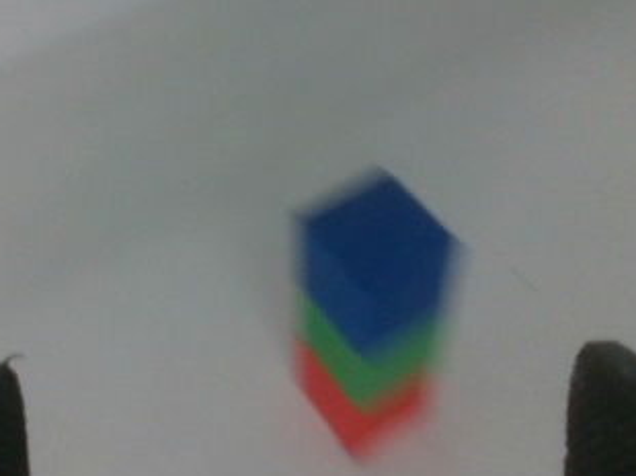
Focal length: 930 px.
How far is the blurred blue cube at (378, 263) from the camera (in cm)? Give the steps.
Physical size ≈ 6.7 cm
Endpoints: (338, 193), (413, 325)
Apparent size = √((413 - 338)² + (325 - 193)²) = 152 px
Depth = focal length × physical size / apparent size = 930 × 6.7 / 152 = 41.0 cm
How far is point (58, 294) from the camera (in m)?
0.568
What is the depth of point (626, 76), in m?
0.677
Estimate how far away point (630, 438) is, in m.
0.098
